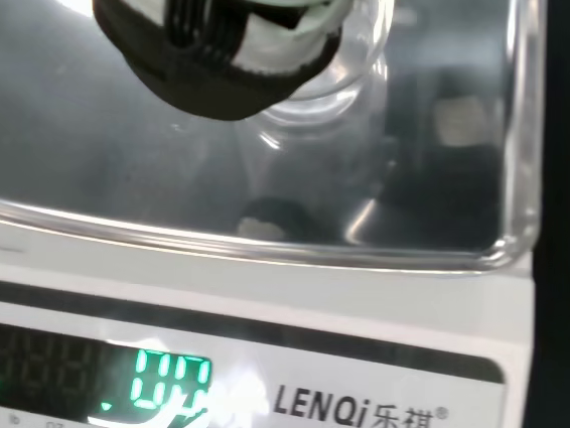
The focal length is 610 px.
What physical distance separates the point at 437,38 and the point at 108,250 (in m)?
0.112

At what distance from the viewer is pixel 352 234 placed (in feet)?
0.531

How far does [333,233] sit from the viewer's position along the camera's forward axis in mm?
163

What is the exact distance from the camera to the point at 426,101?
17.3 centimetres

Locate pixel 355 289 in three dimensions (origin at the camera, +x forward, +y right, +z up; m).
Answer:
(0.166, 0.019, -0.020)

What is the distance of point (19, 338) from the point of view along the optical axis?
0.599 feet

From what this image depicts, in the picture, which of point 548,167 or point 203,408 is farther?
point 548,167

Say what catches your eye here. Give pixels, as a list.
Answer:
- beaker (353, 83)

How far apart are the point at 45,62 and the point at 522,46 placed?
14.0 cm

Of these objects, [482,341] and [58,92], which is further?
[58,92]

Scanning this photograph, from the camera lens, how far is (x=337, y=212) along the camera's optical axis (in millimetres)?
165

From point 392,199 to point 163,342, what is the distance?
7.5 centimetres

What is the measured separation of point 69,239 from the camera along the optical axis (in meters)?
0.178

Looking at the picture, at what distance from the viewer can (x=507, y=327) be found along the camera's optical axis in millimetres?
161

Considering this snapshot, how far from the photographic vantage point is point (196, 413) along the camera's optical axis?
0.175m

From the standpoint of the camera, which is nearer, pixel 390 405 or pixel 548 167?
pixel 390 405

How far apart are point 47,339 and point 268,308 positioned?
0.066m

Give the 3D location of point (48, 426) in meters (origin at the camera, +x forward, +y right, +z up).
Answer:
(0.183, -0.069, -0.062)
